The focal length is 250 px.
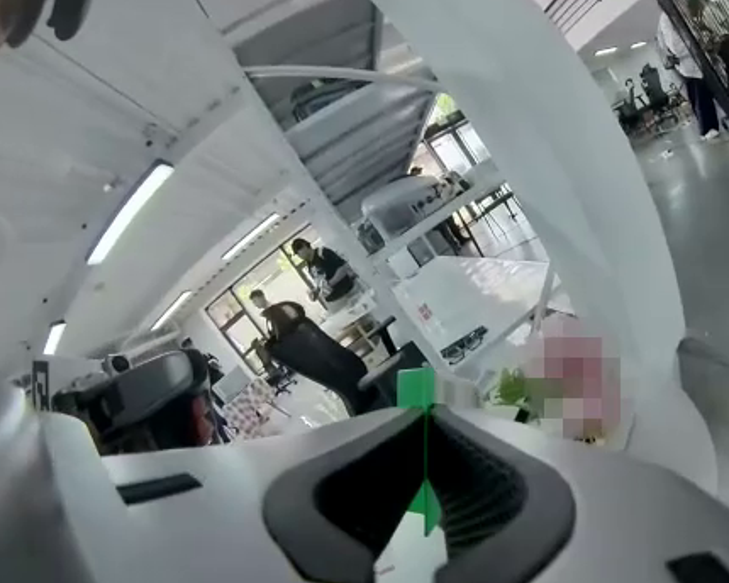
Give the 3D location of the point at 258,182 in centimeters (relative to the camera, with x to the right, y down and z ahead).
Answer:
(-159.7, -155.3, 360.9)

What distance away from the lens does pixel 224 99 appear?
1.910 meters

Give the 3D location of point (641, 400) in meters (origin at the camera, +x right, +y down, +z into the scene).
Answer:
(0.359, 0.159, 0.201)

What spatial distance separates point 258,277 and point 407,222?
4.131 m

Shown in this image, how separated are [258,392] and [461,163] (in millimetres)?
5065

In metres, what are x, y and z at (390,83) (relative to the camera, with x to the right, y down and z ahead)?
(0.044, -0.602, 0.622)

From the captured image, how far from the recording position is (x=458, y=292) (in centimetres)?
127.8

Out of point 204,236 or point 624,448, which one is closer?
point 624,448

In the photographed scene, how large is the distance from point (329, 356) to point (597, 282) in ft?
4.122

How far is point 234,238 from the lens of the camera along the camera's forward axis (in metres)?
4.212

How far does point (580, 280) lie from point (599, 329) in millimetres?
184

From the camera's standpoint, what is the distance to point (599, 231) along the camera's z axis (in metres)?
0.382

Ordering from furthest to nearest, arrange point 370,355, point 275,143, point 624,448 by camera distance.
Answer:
point 370,355 → point 275,143 → point 624,448

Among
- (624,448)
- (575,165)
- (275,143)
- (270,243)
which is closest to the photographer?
(624,448)

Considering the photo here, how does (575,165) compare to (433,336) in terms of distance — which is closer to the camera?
(575,165)

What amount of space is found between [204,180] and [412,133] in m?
2.704

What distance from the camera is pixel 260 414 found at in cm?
308.6

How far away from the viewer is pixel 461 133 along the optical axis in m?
4.250

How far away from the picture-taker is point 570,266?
0.521m

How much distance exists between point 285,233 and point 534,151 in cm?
460.2

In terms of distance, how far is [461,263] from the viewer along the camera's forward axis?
1708 millimetres

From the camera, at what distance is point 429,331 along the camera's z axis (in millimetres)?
1067

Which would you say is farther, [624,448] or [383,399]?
[383,399]
